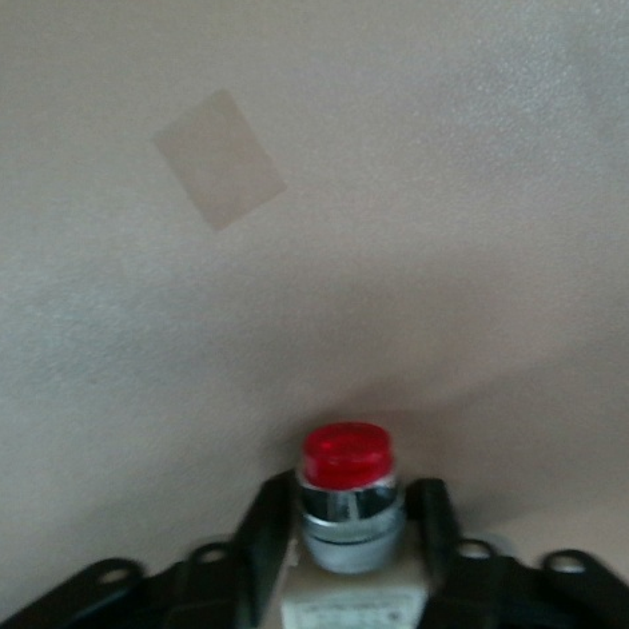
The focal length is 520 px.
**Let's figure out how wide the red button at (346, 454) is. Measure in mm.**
22 mm.

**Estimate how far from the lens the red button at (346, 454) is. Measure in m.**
0.130 m.

